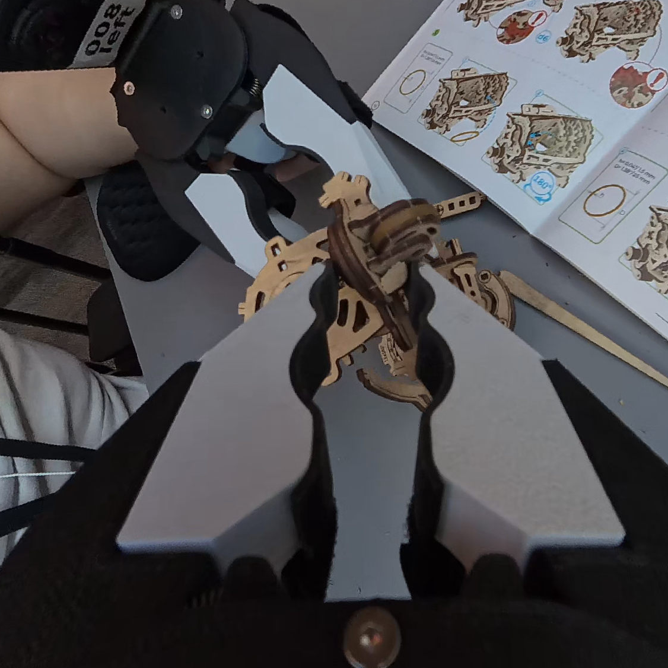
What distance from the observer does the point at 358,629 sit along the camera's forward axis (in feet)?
0.176

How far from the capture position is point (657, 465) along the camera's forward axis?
7.0cm

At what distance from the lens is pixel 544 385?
0.280ft

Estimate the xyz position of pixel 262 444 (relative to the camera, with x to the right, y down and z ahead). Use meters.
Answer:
(-0.011, 0.017, 0.080)

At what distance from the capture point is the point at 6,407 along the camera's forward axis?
1.109 ft

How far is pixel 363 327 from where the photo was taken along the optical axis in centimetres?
15.5

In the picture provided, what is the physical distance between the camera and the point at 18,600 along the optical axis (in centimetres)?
6.4

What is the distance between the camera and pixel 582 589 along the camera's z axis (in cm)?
5.7

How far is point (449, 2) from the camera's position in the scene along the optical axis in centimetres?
28.2

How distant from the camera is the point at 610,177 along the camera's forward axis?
0.212 meters

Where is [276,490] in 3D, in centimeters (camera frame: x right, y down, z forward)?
(-0.8, 2.2, 7.2)
